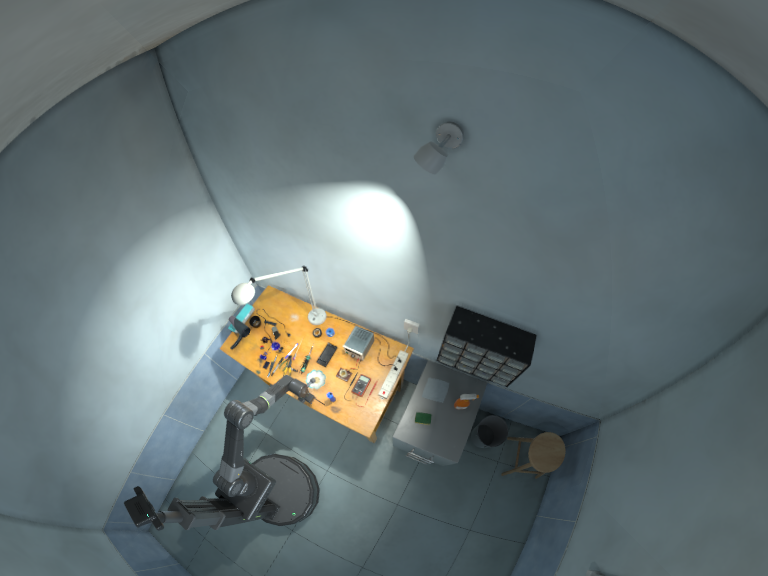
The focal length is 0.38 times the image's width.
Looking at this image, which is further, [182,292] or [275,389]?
[182,292]

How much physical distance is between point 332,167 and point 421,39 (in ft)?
1.864

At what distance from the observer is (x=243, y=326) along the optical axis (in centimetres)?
175.0

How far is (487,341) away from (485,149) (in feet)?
2.560

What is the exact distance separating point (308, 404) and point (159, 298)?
111.9cm

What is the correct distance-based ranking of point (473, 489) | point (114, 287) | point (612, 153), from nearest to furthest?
point (612, 153)
point (114, 287)
point (473, 489)

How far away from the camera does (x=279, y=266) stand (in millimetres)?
1811

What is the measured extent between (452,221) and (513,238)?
8.39 inches

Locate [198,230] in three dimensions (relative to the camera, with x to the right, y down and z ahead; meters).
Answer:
(-1.165, -0.361, 1.543)

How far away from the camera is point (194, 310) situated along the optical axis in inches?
67.11

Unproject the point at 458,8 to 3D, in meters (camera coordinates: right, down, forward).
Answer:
(0.169, -0.636, 0.426)

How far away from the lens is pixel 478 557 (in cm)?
142.1

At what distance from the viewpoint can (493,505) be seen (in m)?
1.676

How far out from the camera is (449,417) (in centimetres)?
160.1

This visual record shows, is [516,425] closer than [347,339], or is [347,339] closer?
[347,339]

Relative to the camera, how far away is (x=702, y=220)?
44.3 cm

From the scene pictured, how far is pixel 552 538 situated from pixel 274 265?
2.683m

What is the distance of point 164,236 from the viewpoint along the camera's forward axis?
1.317m

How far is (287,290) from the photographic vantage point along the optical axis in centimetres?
205.1

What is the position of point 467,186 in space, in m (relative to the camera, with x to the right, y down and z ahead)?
(0.252, -0.306, 0.815)

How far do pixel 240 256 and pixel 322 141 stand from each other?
140.2 cm

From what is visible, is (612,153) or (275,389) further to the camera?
(275,389)

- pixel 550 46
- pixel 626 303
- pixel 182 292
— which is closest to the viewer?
pixel 550 46
